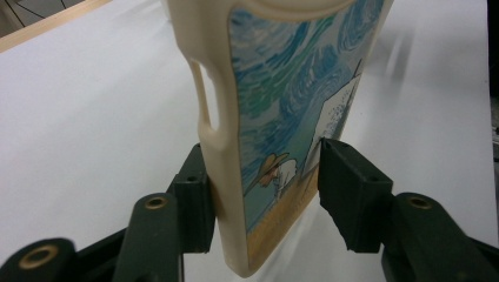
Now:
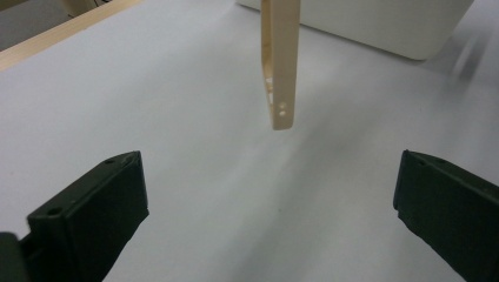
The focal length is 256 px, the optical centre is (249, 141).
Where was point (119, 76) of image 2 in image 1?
[30, 112]
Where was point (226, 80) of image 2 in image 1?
[159, 104]
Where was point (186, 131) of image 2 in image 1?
[113, 168]
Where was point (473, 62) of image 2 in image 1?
[402, 63]
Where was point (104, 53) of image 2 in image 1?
[10, 86]
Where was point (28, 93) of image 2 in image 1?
out of view
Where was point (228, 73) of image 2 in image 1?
[161, 96]
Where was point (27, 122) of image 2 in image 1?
out of view
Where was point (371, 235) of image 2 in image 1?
[329, 260]
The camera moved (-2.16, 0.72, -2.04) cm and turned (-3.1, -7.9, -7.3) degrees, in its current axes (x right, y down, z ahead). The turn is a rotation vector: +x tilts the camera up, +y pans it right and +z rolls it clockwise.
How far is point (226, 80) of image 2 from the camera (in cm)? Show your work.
In image 1: (159, 104)
Lens distortion: small
Without the rotation = (159, 104) rotated by (3.1, 7.9, 7.3) degrees = (202, 83)
Disparity in x = 202 - 226 = -24 px
Pixels from centre = 202 - 249 = -47 px
Depth = (focal length · move right - pixels from centre · move ahead) / disparity = (256 · (-2.16) - (-47) · (-2.04)) / (-24) = (-552.96 - 95.88) / (-24) = -648.84 / (-24) = 27.0 cm
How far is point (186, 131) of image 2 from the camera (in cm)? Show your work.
In image 1: (113, 168)
Lens distortion: small
Without the rotation = (113, 168) rotated by (3.1, 7.9, 7.3) degrees = (154, 139)
Disparity in x = 154 - 186 = -32 px
Pixels from centre = 154 - 249 = -95 px
Depth = (focal length · move right - pixels from centre · move ahead) / disparity = (256 · (-2.16) - (-95) · (-2.04)) / (-32) = (-552.96 - 193.8) / (-32) = -746.76 / (-32) = 23.3 cm
